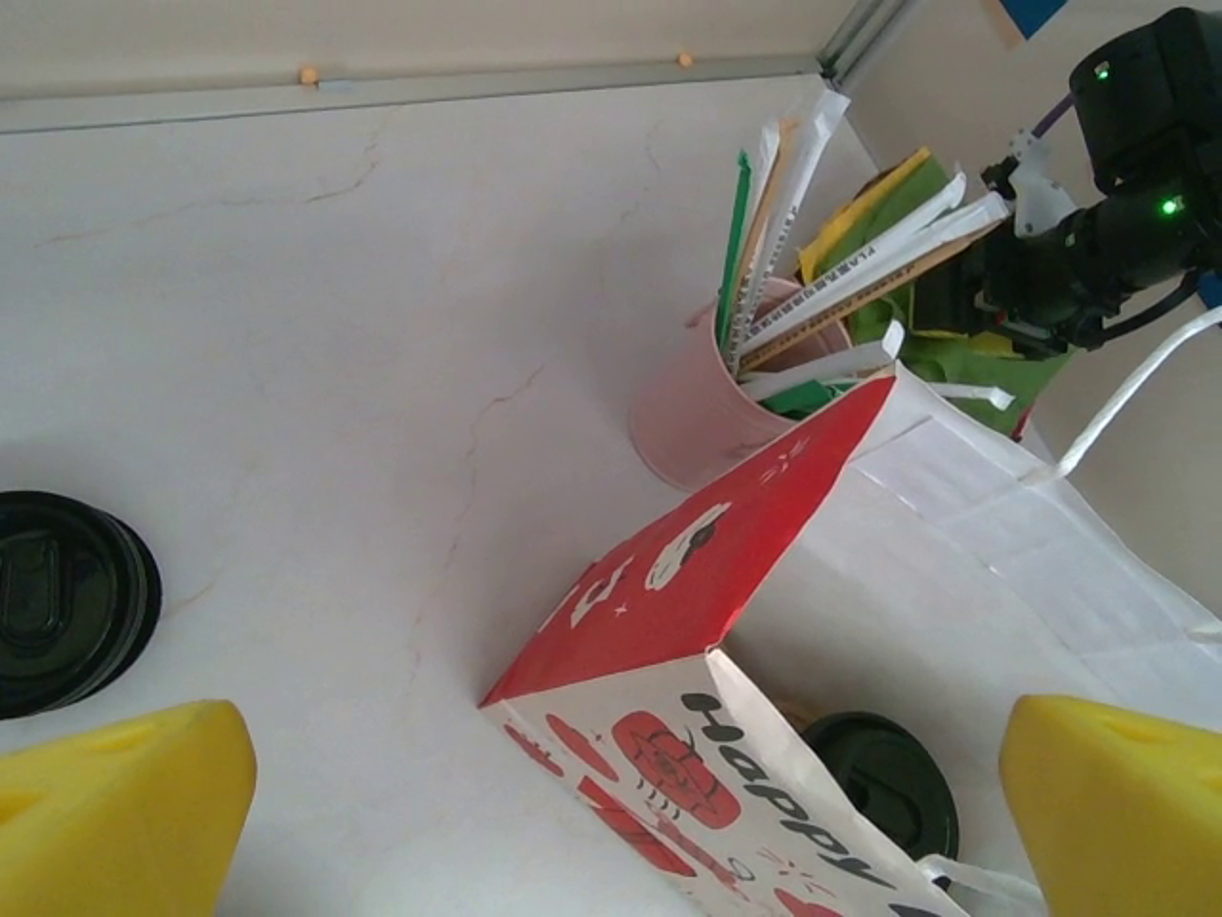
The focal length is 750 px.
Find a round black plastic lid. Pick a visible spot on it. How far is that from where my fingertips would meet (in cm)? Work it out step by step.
Where the fingertips would meet: at (624, 736), depth ≈ 9.4 cm
Round black plastic lid: at (58, 600), depth ≈ 31.0 cm
Forward = object depth − fingertip depth = 31.0 − 9.4 = 21.6 cm
Right of the fingertips ≈ -23.3 cm
Down from the fingertips ≈ 2.5 cm
Straight-line distance = √(forward² + right² + down²) = √(21.6² + (-23.3)² + 2.5²) = 31.9 cm
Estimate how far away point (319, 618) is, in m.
0.38
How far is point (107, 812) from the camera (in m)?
0.07
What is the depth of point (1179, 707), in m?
0.26
